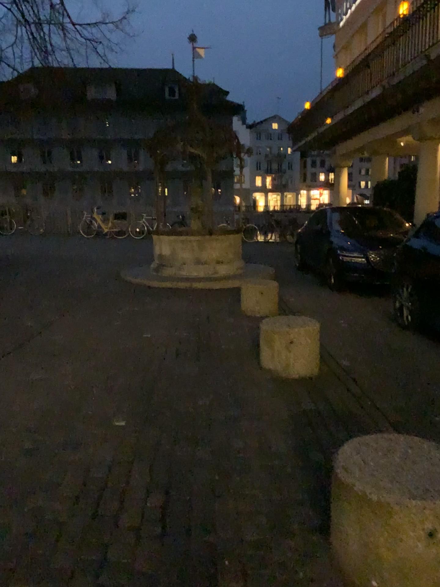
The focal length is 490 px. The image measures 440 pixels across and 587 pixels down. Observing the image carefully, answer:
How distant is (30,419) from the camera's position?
300 cm

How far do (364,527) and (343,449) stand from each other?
28 cm

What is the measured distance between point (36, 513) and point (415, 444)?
158 cm

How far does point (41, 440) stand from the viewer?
2729 millimetres

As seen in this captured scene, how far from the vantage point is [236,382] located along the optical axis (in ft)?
12.1

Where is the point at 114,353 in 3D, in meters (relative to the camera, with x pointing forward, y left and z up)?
(4.35, 0.94, -0.59)

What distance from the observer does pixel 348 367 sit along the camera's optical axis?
4.10 meters

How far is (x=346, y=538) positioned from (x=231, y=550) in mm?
465

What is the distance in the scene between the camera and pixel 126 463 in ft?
8.16

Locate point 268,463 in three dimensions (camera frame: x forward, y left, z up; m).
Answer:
(2.51, -0.25, -0.91)

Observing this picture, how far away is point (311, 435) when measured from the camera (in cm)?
280

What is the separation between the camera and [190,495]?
2215mm

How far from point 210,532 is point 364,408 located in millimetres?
1616

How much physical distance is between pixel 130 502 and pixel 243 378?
1.75 metres

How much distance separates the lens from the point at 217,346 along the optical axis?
15.1 feet

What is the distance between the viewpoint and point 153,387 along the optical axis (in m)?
3.55

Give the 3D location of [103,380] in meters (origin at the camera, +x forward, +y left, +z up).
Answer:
(3.68, 0.88, -0.71)
